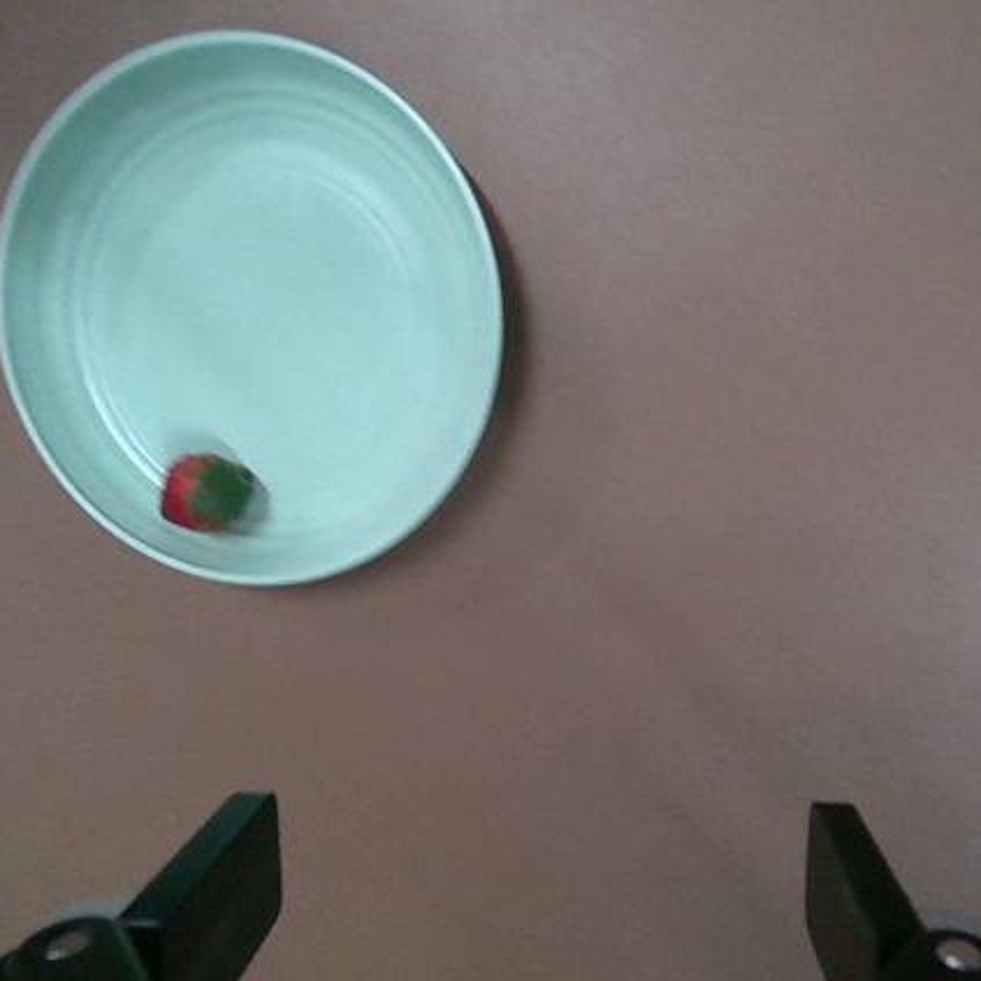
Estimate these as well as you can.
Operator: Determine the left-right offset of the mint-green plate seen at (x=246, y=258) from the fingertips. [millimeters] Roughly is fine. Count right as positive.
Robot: -128
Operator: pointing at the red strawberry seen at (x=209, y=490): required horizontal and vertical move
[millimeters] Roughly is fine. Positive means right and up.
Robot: [-138, 54]
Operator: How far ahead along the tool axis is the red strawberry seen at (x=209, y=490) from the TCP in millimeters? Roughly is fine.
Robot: 179
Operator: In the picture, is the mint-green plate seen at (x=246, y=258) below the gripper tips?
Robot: no
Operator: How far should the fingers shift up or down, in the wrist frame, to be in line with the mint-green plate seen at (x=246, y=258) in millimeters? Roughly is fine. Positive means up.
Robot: 144
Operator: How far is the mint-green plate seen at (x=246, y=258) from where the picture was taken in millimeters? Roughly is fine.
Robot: 348
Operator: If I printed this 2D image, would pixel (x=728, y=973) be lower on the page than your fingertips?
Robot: yes
